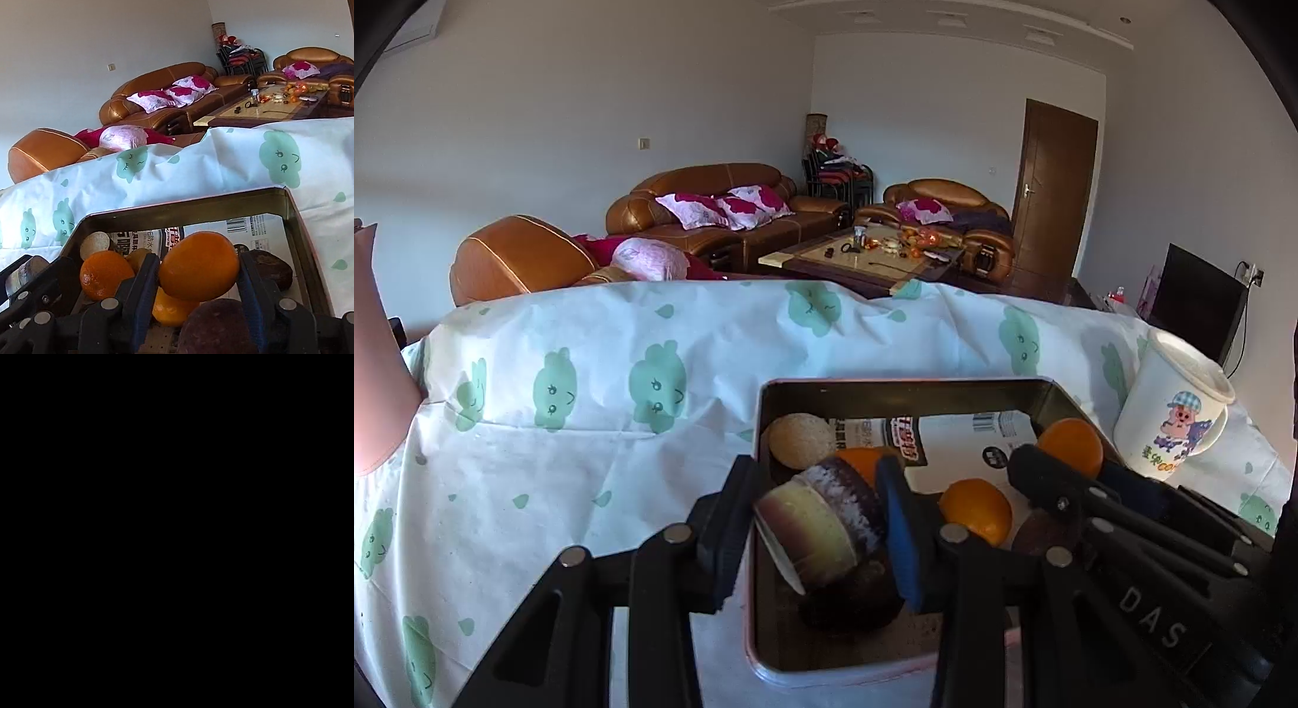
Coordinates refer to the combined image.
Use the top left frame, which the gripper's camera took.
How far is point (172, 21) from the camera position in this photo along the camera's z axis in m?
3.140

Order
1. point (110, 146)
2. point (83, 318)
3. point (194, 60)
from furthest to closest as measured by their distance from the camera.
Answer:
1. point (194, 60)
2. point (110, 146)
3. point (83, 318)

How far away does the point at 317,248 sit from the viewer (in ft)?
0.530

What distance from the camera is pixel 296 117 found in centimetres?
130.5

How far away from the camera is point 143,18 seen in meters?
2.773

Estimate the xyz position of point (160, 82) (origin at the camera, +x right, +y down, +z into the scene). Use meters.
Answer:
(-0.225, -1.219, 2.811)

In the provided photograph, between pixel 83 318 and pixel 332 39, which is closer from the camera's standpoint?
pixel 83 318

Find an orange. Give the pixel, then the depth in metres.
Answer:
(198, 266), 0.096 metres

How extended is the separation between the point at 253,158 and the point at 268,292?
0.570 feet

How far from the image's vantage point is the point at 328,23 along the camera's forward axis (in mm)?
2574

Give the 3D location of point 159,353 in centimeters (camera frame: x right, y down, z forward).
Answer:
(-1.5, 11.9, 12.5)

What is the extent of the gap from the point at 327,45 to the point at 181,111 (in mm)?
2942

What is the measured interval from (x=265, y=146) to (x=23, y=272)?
0.245 m

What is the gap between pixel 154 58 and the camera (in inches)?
119.55

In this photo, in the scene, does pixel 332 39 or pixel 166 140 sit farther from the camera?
pixel 332 39

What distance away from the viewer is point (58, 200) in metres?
0.297

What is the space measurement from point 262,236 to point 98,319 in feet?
0.535

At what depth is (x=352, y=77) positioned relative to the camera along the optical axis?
217.0 centimetres
